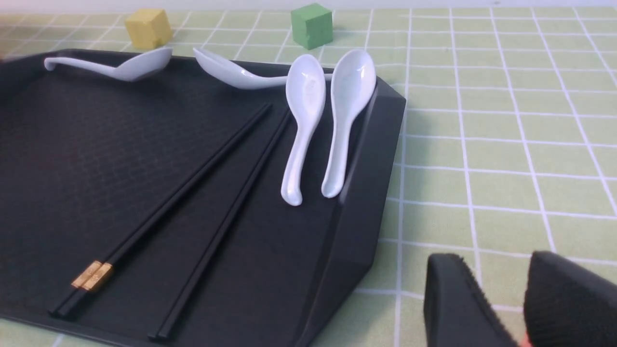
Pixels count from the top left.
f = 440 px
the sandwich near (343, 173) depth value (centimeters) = not in the image
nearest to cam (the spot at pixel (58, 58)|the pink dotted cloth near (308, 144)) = no pink dotted cloth in view
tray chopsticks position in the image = (161, 208)
